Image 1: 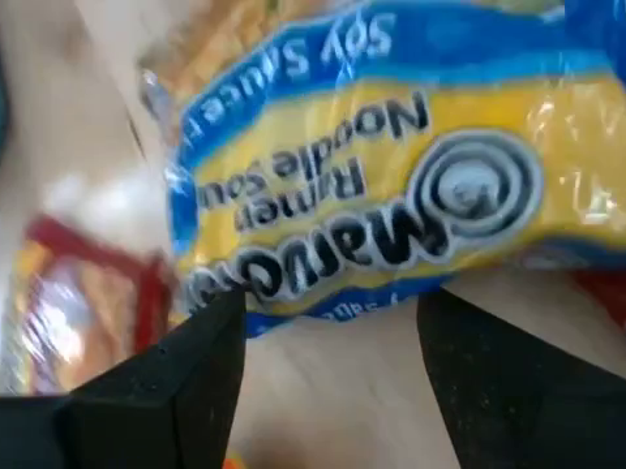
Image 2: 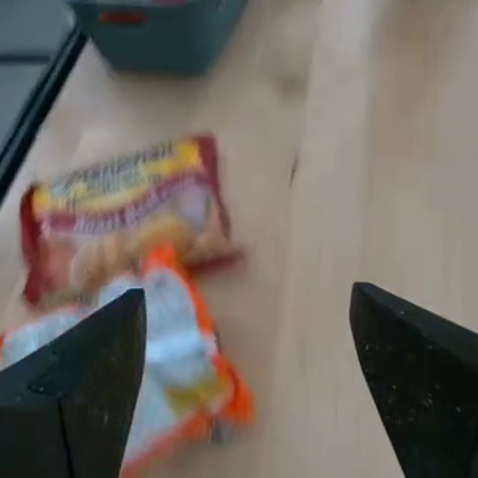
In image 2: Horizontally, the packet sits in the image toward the left.
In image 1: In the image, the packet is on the right.
